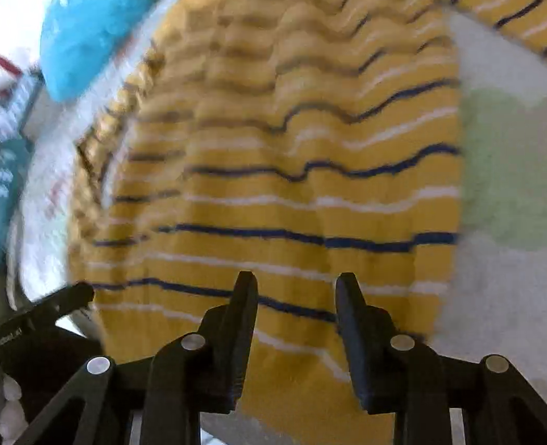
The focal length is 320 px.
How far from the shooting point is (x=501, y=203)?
121 millimetres

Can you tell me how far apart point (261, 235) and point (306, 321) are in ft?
0.172

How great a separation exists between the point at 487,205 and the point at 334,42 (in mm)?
145

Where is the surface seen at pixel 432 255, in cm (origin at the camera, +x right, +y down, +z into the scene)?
(7.1, 1.6, 13.1)

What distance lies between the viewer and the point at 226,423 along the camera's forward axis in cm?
17.2

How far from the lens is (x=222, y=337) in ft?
0.277

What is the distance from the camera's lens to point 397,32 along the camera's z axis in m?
0.165

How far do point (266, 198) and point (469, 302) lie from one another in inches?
4.68

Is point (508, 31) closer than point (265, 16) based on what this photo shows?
Yes

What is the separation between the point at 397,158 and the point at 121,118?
0.358 meters

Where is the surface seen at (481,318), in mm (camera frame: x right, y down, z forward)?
(89, 44, 114)

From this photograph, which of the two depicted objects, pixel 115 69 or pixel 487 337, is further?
pixel 115 69

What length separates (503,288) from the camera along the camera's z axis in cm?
11.2

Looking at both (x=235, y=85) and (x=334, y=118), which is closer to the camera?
(x=334, y=118)

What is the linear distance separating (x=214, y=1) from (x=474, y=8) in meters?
0.309

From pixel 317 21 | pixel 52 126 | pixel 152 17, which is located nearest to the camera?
pixel 317 21

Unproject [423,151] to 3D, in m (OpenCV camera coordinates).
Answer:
(0.074, -0.034, 0.143)

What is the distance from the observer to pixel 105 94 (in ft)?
1.636

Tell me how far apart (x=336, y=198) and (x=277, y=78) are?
102mm

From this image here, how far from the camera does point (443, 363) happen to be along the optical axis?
0.067 meters

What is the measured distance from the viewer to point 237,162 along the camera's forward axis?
19.7 centimetres

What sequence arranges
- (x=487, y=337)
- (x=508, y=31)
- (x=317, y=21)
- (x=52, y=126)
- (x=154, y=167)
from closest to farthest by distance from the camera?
(x=487, y=337) < (x=508, y=31) < (x=317, y=21) < (x=154, y=167) < (x=52, y=126)

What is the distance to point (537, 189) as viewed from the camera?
0.112 m
